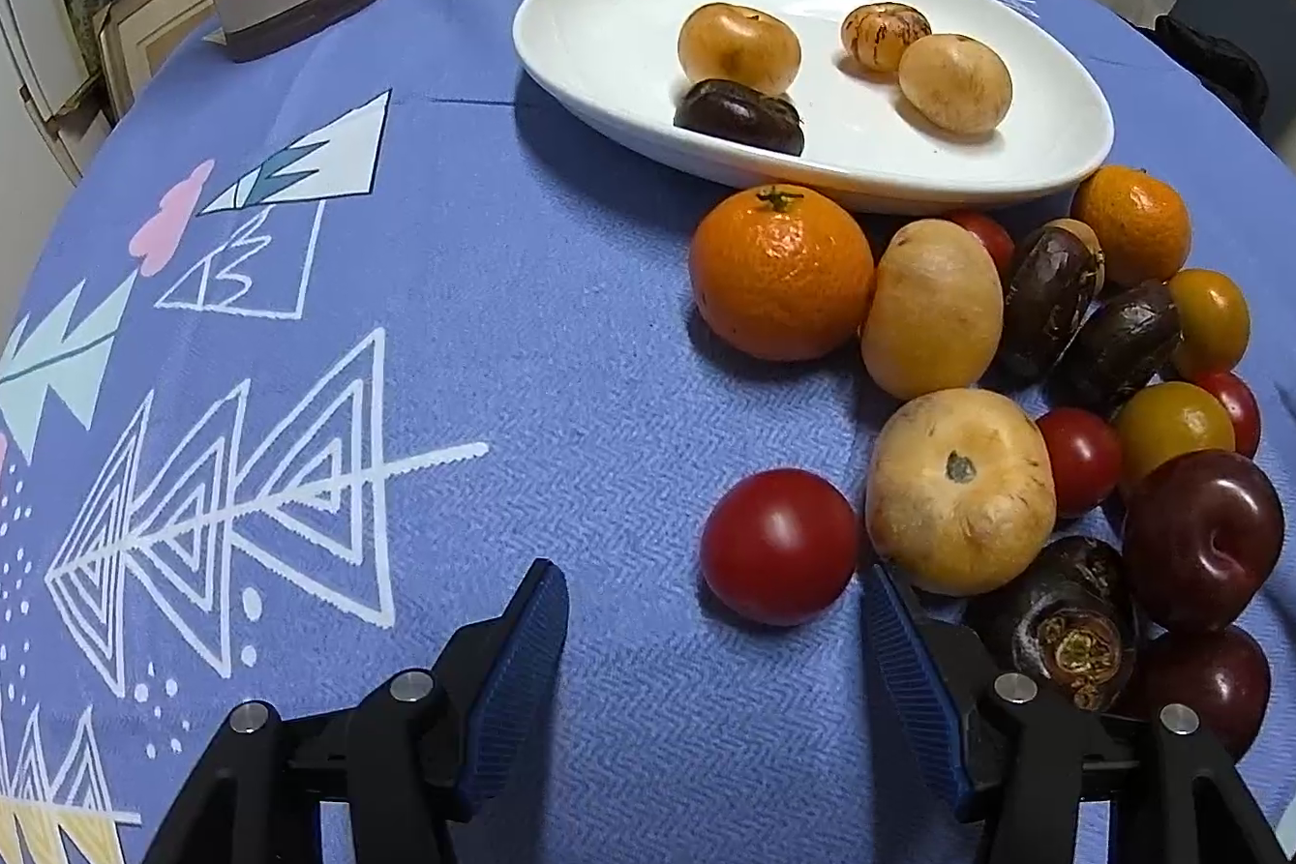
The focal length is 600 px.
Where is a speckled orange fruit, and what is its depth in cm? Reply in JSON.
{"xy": [777, 258], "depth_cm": 12.8}
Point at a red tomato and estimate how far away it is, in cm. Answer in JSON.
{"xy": [777, 543], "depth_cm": 10.6}
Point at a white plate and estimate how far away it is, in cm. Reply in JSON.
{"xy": [595, 32], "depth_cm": 22.4}
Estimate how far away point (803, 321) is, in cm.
13.2
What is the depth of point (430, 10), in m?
0.28
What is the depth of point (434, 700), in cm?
7.0
